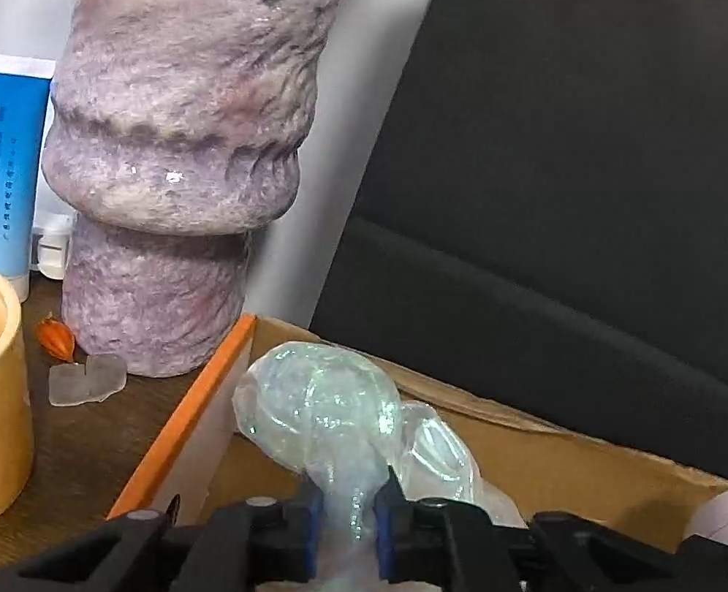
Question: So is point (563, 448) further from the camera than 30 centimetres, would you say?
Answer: No

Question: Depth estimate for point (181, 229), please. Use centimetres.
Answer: Roughly 22.6 centimetres

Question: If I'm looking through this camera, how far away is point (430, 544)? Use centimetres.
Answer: Roughly 9.4 centimetres

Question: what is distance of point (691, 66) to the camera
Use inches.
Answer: Roughly 6.6 inches

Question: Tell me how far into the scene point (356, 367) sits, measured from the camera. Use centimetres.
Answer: Roughly 15.5 centimetres

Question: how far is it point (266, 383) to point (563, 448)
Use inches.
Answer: Roughly 6.2 inches

